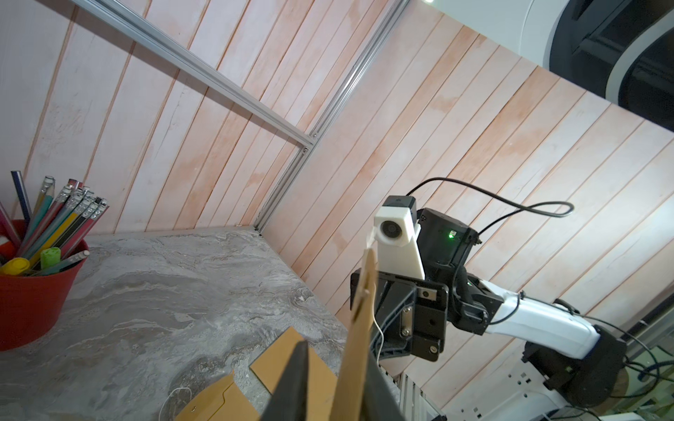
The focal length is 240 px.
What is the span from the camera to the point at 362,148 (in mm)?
842

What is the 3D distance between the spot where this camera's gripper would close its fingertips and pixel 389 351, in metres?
0.142

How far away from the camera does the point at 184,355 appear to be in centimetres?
40.2

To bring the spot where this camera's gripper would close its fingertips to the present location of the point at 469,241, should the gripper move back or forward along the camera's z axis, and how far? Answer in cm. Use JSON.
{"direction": "forward", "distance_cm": 19.0}

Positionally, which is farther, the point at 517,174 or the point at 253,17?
the point at 517,174

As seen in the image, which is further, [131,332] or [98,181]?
[98,181]

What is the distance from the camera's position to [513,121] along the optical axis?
69.3 centimetres

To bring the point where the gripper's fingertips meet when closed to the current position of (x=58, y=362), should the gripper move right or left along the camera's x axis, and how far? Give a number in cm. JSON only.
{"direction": "left", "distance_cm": 35.0}

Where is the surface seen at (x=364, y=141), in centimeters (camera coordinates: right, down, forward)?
(11.9, -24.6, 83.9)

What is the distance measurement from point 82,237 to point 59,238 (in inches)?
0.78

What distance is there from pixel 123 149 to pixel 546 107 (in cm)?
104.0

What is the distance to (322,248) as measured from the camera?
89.3 centimetres

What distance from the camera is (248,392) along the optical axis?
420mm

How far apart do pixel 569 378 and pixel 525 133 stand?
0.588 metres

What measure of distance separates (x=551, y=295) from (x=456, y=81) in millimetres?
646

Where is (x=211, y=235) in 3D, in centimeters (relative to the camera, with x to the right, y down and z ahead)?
(-35.5, 5.7, 70.3)

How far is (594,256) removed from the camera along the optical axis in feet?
2.048

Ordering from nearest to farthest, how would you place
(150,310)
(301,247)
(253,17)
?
(150,310)
(253,17)
(301,247)

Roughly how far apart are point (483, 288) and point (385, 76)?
2.373 feet

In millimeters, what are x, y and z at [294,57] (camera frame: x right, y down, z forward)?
(-97, -390, 622)

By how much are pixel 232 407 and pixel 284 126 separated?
618 mm

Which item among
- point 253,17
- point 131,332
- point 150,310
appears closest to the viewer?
point 131,332

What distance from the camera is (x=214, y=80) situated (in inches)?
18.16

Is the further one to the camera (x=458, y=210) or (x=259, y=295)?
(x=458, y=210)

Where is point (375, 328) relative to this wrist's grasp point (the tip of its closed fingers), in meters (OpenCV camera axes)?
(0.038, 0.039, 0.104)

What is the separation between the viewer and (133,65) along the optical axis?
390 mm

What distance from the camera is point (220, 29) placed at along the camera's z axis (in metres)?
0.453
